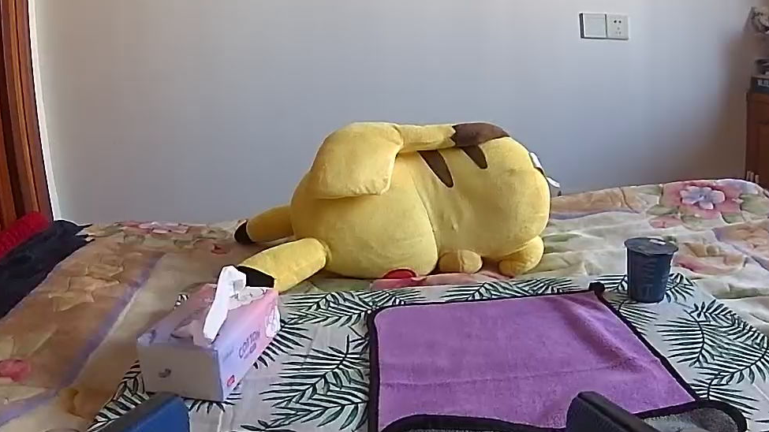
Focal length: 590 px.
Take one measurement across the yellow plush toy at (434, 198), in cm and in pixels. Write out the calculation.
Actual span ≈ 45.4 cm
Opposite edges: (269, 210), (549, 191)
Span in pixels = √((549 - 269)² + (210 - 191)²) = 281 px
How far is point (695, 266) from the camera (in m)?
0.813
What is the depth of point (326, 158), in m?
0.796
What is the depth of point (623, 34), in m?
1.713
